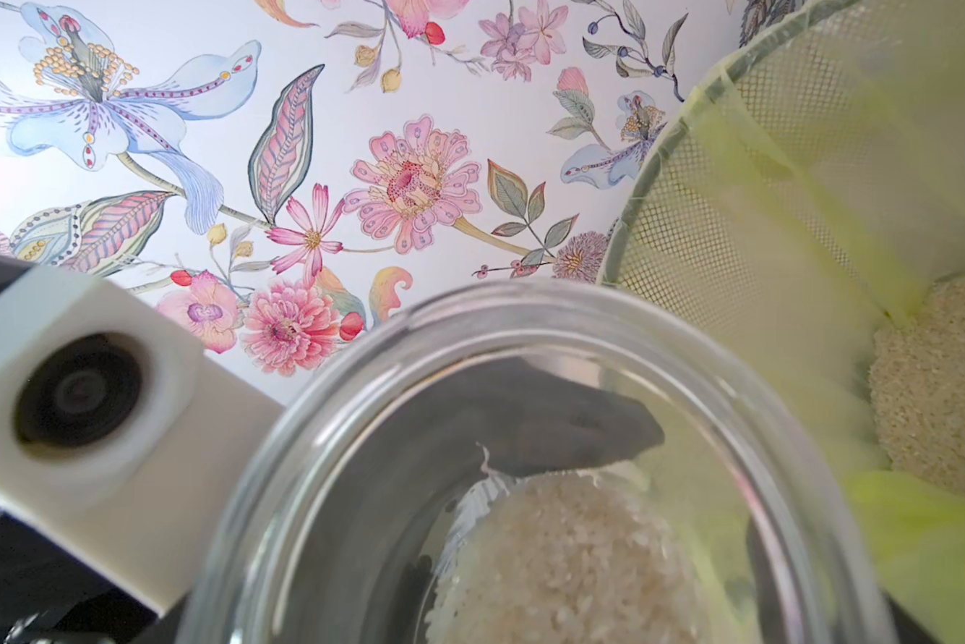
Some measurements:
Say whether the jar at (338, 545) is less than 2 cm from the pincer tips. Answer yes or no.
no
